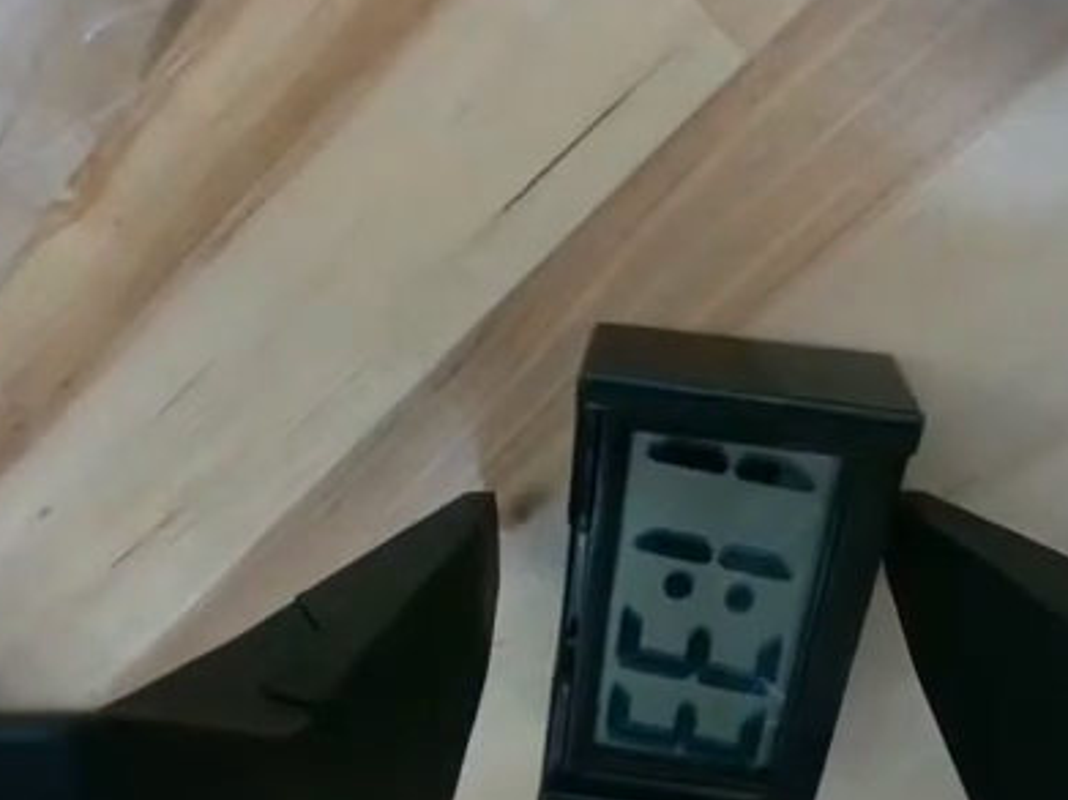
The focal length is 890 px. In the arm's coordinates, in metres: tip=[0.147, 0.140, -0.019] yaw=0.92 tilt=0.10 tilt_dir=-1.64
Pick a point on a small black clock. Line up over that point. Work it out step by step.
Small black clock: at (730, 585)
Going straight down, the gripper lands at: (704, 522)
Gap right in the image ≈ 0.002 m
Gap up in the image ≈ 0.005 m (measured parallel to the ground, though from here the point appears below the landing spot)
Image right, in the arm's axes = (cos(yaw), sin(yaw)) = (cos(0.92), sin(0.92)) = (0.606, 0.796)
Image up, in the arm's axes = (-sin(yaw), cos(yaw)) = (-0.796, 0.606)
Move = gap right · image right + gap up · image up = 0.002 · (0.606, 0.796) + 0.005 · (-0.796, 0.606) = (-0.003, 0.005) m
New position = tip + move = (0.147, 0.140) + (-0.003, 0.005) = (0.144, 0.145) m
Distance to move = √((-0.003)² + 0.005²) = 0.006 m
Lined up before moving (within 0.02 m)? 0.006 < 0.02, so yes
